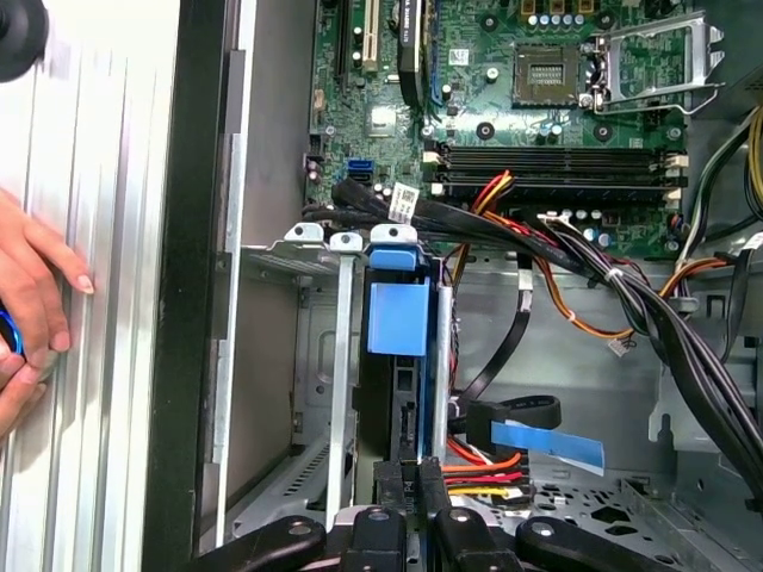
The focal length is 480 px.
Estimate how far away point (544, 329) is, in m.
0.321
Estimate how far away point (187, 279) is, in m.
0.167
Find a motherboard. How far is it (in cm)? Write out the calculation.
Location: (441, 94)
Endpoints: (310, 127), (683, 130)
Apparent size = √((683 - 310)² + (130 - 127)²) = 373 px
True size ≈ 24.2 cm
Depth = focal length × true size / apparent size = 480 × 24.2 / 373 = 31.1 cm
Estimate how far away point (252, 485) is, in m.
0.241
